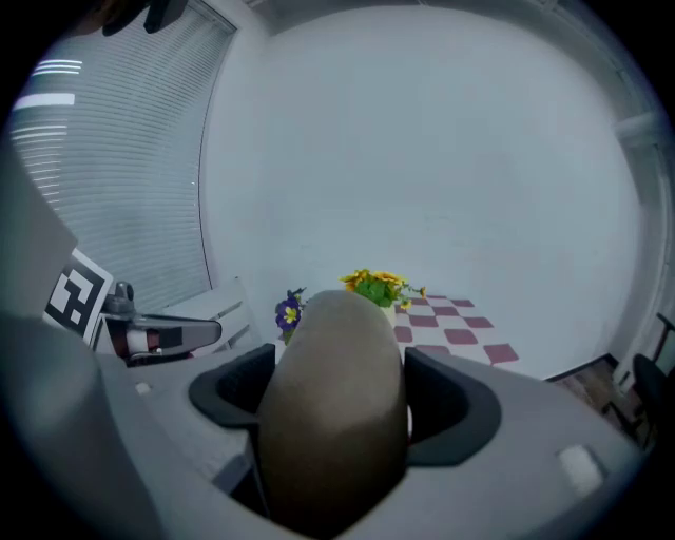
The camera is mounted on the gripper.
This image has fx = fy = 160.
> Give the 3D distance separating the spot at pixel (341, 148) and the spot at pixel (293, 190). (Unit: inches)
11.1 in
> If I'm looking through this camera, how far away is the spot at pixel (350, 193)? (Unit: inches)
24.1 in
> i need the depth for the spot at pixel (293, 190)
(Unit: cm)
67.9 cm
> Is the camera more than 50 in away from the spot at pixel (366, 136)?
No
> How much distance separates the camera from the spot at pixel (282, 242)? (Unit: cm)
76.4 cm
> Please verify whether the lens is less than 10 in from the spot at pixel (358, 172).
No
